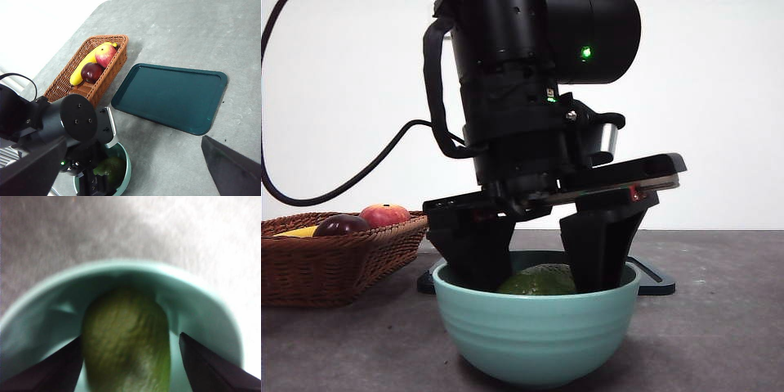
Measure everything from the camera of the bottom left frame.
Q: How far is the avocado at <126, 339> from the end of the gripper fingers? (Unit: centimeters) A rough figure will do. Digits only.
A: 4
